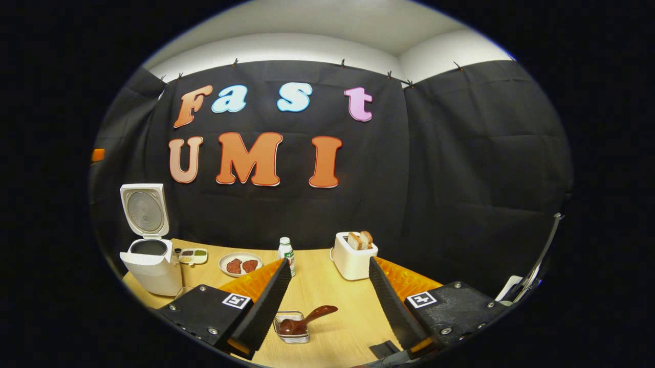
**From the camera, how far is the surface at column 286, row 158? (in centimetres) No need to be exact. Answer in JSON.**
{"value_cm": 82}

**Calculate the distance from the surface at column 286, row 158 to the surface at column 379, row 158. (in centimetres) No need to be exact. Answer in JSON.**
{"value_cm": 56}

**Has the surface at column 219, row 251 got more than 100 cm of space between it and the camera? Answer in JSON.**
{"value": false}

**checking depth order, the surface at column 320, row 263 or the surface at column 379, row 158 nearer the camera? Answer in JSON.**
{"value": "surface at column 320, row 263"}

